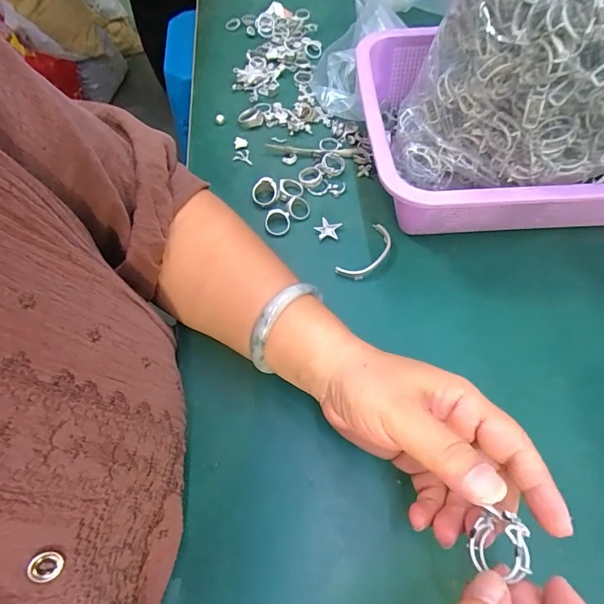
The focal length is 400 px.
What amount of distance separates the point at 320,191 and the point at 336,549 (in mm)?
301

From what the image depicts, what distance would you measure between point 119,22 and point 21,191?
1805 mm

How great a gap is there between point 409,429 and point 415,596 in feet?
0.415

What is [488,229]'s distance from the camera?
35.9cm

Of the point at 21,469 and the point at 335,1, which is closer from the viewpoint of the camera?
the point at 21,469

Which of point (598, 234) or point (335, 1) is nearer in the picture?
point (598, 234)

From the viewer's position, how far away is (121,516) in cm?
19.4

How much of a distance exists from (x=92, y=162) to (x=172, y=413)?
0.145 m

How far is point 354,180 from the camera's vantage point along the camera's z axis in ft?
1.334

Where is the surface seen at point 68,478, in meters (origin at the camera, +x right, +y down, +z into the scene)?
(-0.101, 0.076, 0.174)

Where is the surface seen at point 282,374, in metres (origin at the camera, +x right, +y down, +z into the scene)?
(-0.013, 0.049, 0.271)

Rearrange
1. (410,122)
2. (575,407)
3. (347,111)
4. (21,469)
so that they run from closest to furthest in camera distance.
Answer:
(21,469), (575,407), (410,122), (347,111)

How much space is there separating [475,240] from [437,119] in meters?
0.116

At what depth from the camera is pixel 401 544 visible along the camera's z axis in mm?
256

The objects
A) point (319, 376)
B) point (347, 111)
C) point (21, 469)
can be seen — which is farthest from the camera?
point (347, 111)

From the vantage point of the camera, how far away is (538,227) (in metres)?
0.366

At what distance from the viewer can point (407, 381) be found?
212 mm

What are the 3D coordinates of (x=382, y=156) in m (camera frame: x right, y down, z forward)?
(0.061, -0.111, 0.307)

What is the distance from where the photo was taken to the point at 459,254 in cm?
36.4

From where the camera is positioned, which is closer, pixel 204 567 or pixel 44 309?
pixel 44 309

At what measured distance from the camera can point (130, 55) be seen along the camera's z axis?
5.318 ft

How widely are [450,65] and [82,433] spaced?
328 mm

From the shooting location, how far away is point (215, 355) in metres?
0.313
